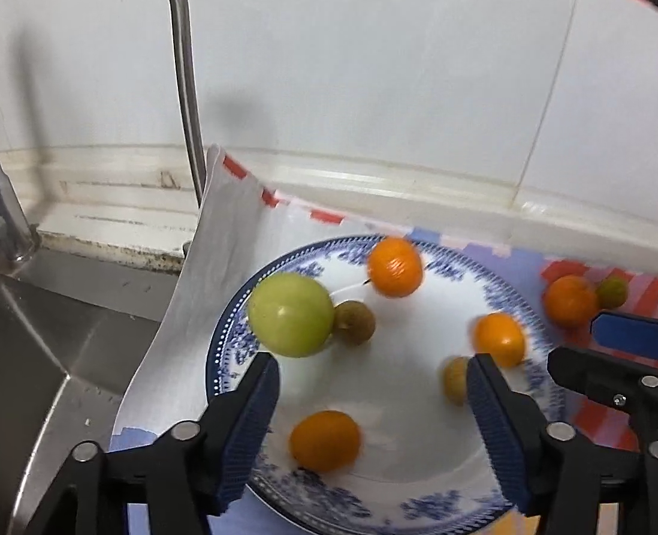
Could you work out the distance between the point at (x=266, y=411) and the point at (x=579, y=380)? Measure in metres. Close to 0.113 m.
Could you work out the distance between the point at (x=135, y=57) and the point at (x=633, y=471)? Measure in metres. Close to 0.379 m.
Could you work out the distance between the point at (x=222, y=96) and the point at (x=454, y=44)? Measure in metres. Close to 0.180 m.
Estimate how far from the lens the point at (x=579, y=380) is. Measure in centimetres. Roughly 11.0 cm from the viewpoint.
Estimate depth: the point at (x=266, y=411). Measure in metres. It's about 0.105 m away.
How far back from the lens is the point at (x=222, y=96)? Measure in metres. It's 0.265 m away.
